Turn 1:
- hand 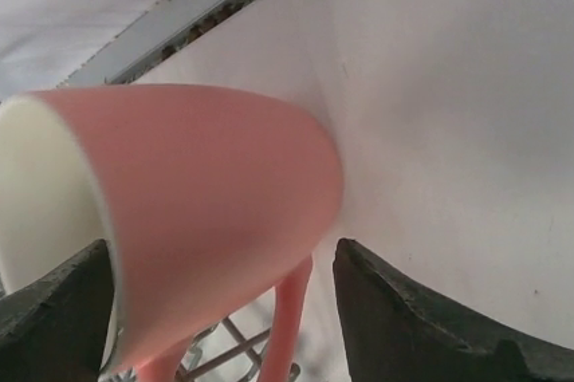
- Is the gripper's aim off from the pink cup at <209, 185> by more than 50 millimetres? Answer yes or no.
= no
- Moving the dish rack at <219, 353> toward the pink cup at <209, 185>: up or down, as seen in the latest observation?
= up
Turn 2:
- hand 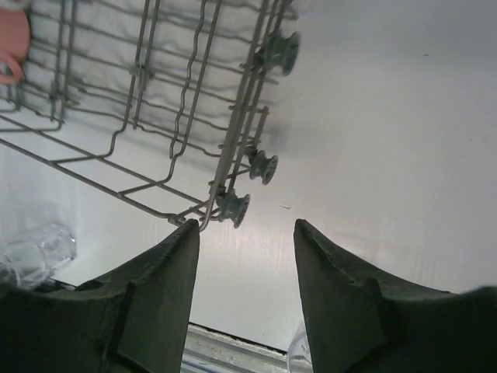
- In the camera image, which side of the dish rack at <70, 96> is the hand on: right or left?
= right
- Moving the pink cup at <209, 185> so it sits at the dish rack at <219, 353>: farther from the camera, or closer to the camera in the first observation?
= farther
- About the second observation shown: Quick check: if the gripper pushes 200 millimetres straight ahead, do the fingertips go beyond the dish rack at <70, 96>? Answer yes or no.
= no
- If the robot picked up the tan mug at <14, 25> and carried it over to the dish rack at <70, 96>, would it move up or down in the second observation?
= down
